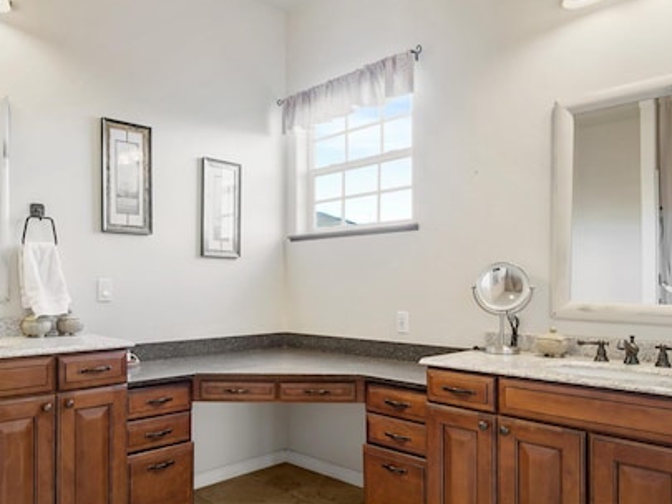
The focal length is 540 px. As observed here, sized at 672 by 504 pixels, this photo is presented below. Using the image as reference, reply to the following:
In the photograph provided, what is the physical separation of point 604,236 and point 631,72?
2.30ft

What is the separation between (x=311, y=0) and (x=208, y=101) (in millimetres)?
1030

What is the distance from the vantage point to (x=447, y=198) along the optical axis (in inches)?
121

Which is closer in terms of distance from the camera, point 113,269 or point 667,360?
point 667,360

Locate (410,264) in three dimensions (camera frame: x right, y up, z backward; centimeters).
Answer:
(41, -8, -319)

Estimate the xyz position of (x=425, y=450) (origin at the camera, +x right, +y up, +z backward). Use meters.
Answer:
(0.40, -0.91, -2.49)

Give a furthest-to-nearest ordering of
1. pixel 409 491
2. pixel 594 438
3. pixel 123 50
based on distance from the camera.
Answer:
pixel 123 50, pixel 409 491, pixel 594 438

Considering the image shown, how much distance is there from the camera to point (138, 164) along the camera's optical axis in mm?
3008

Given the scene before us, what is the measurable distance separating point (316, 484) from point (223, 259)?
153cm

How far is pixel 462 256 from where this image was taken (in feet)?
9.82

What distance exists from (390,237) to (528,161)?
852 mm

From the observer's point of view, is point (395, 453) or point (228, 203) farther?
point (228, 203)

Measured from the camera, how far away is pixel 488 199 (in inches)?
115

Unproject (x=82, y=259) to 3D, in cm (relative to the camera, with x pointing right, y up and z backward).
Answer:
(-135, -4, -273)

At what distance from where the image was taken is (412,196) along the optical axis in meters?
3.24

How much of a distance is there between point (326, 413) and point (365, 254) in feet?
3.51

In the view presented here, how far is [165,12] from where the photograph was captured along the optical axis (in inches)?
126

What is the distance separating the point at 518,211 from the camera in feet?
9.21

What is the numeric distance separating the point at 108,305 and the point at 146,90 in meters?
1.27

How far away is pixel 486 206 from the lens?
9.57 ft

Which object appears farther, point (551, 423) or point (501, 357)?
point (501, 357)

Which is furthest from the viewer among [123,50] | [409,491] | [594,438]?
[123,50]

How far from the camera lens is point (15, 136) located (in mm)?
2526
